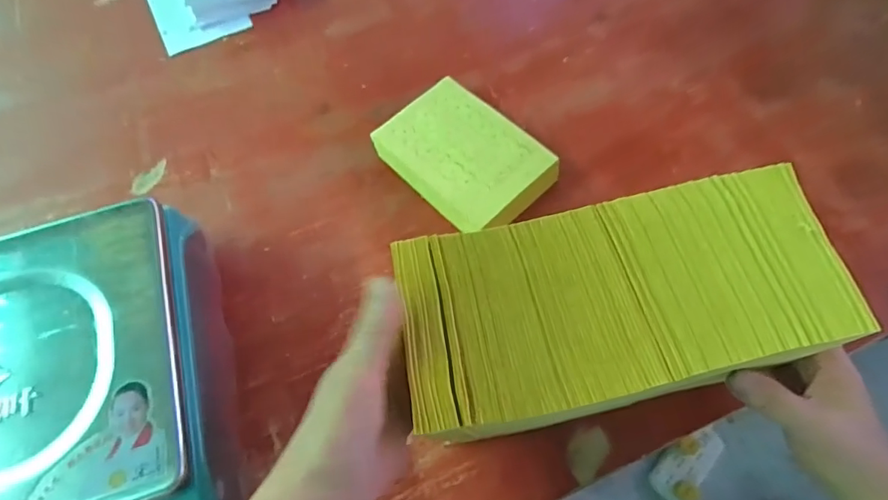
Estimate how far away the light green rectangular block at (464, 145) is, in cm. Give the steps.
Opposite edges: (410, 102), (524, 209)
True size ~ 16.5 cm
Size in pixels = sqrt((524 - 410)**2 + (209 - 102)**2) = 156 px
Focal length ~ 470 px
Depth = focal length * true size / size in pixels = 470 * 16.5 / 156 = 49.7 cm
